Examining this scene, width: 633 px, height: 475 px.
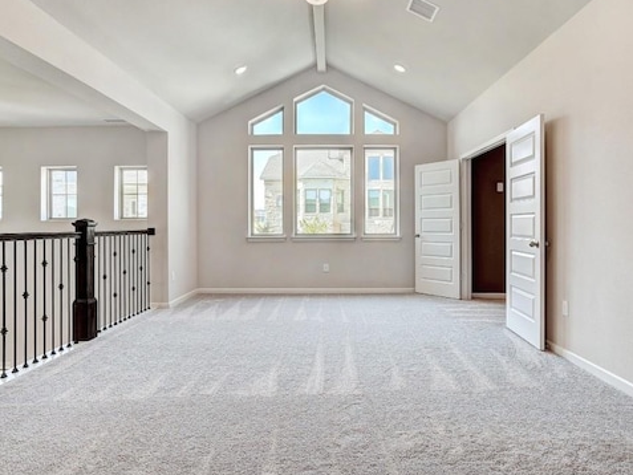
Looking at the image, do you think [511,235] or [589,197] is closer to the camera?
[589,197]

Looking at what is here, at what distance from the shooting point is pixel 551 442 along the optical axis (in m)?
2.12

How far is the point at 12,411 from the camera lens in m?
2.56

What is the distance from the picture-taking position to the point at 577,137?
3261 millimetres

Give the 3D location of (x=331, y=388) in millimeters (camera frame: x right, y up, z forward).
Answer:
(93, -935, 2871)

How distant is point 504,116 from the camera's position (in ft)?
15.1

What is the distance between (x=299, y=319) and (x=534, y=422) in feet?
9.59

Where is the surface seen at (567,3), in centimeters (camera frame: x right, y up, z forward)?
(179, 167, 316)

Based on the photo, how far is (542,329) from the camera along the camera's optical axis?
365cm

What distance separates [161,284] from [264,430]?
3769 millimetres

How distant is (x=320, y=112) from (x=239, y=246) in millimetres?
2332

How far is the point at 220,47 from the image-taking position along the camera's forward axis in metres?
4.67

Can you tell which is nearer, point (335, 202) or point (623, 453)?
point (623, 453)

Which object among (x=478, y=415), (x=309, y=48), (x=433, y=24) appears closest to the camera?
(x=478, y=415)

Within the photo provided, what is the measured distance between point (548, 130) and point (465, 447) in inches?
108

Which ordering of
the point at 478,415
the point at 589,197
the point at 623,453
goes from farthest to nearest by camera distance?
1. the point at 589,197
2. the point at 478,415
3. the point at 623,453

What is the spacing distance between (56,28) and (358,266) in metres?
4.69

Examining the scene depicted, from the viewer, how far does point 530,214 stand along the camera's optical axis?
151 inches

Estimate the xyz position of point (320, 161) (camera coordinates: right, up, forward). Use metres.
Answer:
(0.06, 1.15, 6.85)

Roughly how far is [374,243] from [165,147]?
3.18 metres

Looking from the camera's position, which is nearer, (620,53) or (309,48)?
(620,53)

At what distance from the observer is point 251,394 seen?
2779mm

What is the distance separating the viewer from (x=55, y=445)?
7.11 ft
